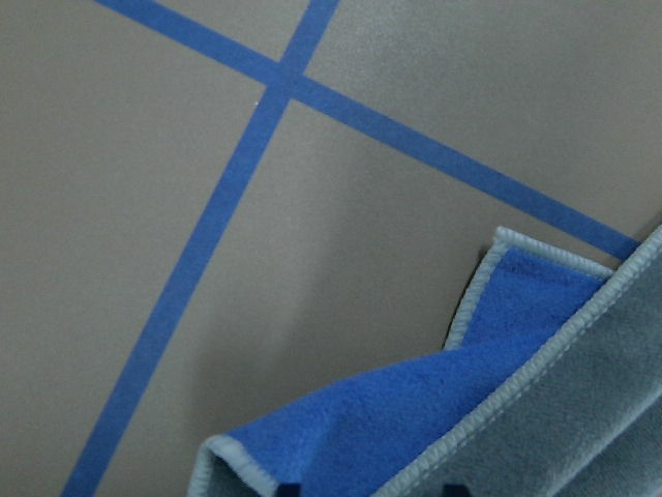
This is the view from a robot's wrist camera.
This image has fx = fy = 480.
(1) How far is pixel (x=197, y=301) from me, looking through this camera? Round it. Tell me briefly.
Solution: Close to 17 cm.
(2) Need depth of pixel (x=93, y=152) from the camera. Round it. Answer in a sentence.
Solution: The camera is 17 cm from pixel (x=93, y=152).
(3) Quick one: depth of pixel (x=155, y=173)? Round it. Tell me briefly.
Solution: Approximately 17 cm.
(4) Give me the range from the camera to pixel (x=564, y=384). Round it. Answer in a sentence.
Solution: It's roughly 17 cm from the lens.
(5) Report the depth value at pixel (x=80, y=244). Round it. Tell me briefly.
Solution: Around 17 cm.
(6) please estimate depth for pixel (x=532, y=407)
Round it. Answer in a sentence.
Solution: It's about 17 cm away.
